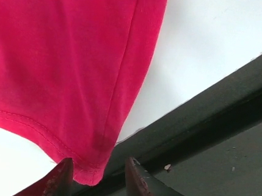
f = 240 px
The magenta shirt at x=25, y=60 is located 7.5 centimetres from the end effector's fingertips.
